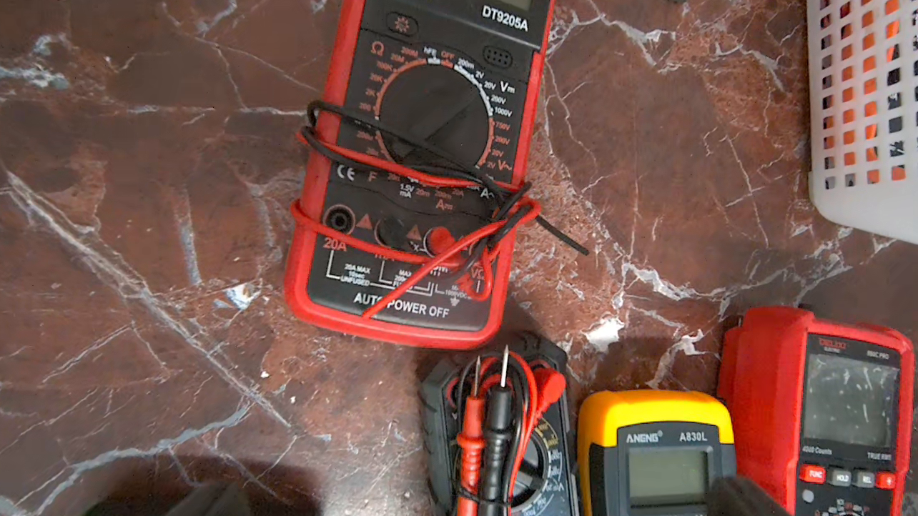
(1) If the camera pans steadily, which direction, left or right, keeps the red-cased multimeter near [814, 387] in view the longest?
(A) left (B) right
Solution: (B)
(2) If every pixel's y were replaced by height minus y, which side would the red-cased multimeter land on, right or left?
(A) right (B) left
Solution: (A)
